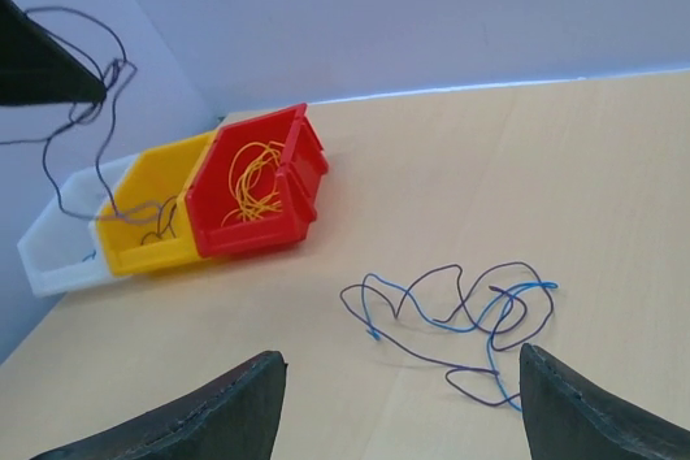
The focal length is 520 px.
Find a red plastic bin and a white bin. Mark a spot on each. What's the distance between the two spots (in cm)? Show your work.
Red plastic bin: pixel (209, 199), depth ≈ 58.0 cm
White bin: pixel (61, 255), depth ≈ 65.2 cm
Gap across the image ≈ 22.8 cm
Depth gap = 65.2 - 58.0 = 7.2 cm
Distance = √(gap across the image² + depth gap²) = √(22.8² + 7.2²) = 23.9 cm
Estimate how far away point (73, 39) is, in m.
0.69
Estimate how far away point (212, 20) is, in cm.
73.3
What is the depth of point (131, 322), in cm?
56.9
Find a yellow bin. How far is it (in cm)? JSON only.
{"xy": [160, 177], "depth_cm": 67.1}
